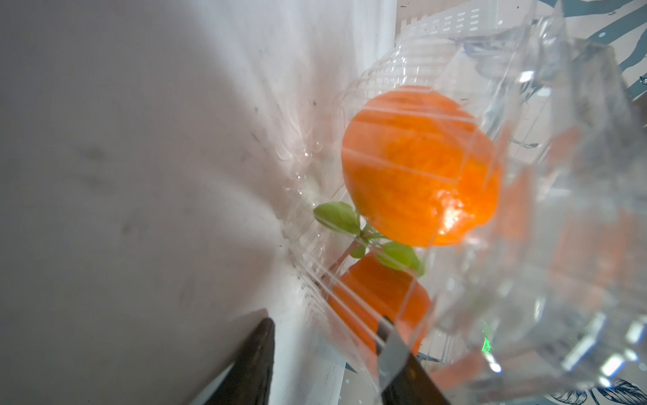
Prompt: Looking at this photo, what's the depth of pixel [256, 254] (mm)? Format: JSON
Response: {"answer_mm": 77}

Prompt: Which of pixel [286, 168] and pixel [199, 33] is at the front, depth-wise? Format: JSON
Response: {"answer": "pixel [199, 33]"}

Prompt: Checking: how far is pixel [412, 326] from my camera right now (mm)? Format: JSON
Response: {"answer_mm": 91}

